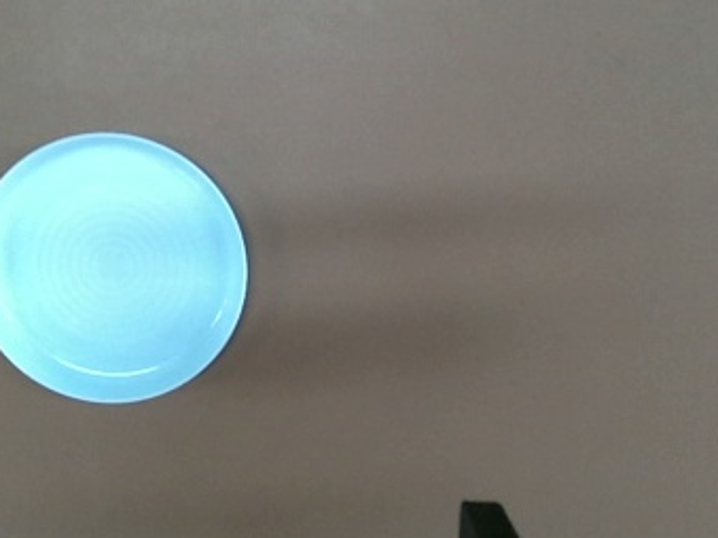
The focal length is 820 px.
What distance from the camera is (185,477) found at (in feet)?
1.928

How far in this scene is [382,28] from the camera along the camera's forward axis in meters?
0.532

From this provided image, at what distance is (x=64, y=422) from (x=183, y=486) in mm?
96

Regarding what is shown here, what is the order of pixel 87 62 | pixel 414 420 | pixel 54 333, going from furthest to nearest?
pixel 414 420 → pixel 54 333 → pixel 87 62

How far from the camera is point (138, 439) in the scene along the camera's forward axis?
0.578 metres

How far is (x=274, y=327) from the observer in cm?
57.0

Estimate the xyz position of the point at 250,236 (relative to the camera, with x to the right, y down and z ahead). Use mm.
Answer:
(-75, -23, 554)

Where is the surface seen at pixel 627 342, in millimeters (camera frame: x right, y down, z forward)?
(187, 50, 599)

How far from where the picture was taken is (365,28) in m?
0.531

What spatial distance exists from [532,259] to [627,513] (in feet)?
0.678

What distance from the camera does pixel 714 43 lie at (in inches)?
21.98

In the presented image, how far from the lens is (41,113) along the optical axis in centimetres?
52.1

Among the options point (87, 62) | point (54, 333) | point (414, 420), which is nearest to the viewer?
point (87, 62)

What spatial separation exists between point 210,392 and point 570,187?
286 millimetres

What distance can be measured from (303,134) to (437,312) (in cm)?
15.4

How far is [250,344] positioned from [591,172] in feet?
0.855

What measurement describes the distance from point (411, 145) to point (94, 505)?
1.121 ft

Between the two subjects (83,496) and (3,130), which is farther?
(83,496)

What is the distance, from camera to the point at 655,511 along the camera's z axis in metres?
0.630

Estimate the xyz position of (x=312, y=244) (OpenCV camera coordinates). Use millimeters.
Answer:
(-33, -17, 560)

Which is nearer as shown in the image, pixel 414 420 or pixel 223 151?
pixel 223 151

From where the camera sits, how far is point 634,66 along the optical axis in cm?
55.6

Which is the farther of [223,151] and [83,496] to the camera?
[83,496]
